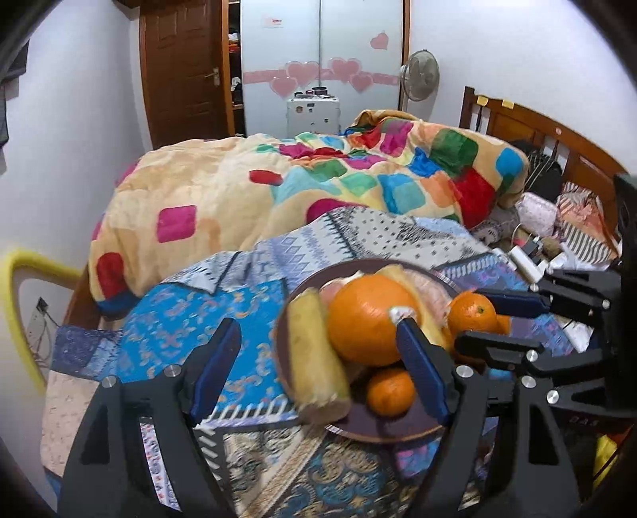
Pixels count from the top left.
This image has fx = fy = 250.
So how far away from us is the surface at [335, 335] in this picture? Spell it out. Fifteen centimetres
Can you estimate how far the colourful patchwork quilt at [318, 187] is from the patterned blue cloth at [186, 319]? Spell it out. Thirty-five centimetres
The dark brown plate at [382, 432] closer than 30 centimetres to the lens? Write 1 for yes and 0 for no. 1
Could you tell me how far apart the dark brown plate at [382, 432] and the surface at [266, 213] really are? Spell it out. Forty-one centimetres
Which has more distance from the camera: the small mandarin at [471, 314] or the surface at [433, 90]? The surface at [433, 90]
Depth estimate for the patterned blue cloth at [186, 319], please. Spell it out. Twenty-three centimetres
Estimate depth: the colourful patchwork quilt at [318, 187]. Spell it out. Forty-seven centimetres
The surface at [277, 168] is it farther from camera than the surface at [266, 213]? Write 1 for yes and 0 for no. 1
